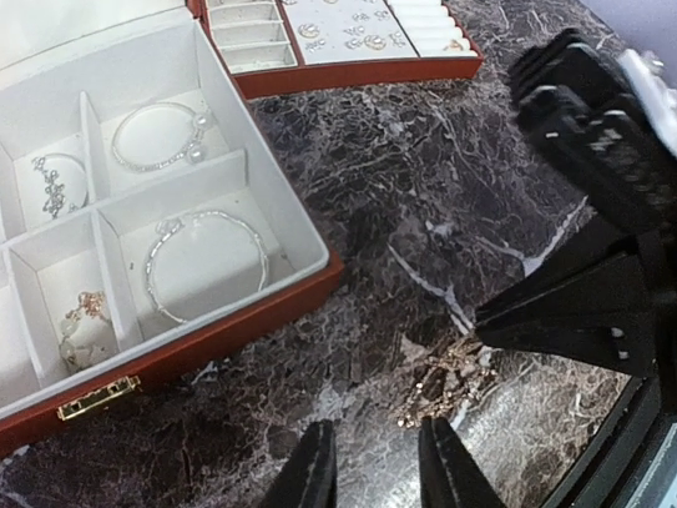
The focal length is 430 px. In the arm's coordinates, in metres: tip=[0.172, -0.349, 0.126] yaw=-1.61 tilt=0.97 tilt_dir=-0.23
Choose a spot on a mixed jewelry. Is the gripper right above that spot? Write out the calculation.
Mixed jewelry: at (192, 151)
Where the gripper would land: (316, 435)
Error right in the picture ≈ -0.083 m
Error up in the picture ≈ 0.153 m
Picture right, in the arm's axes = (cos(yaw), sin(yaw)) = (cos(-1.61), sin(-1.61)) = (-0.039, -0.999)
Picture up, in the arm's axes = (-sin(yaw), cos(yaw)) = (0.999, -0.039)
Move = error right * picture right + error up * picture up = -0.083 * (-0.039, -0.999) + 0.153 * (0.999, -0.039) = (0.156, 0.077) m
Goal = tip + move = (0.172, -0.349) + (0.156, 0.077) = (0.328, -0.272) m
Distance to move = sqrt(0.156^2 + 0.077^2) = 0.174 m
Lined up (within 0.02 m)? 0.174 >= 0.02, so no
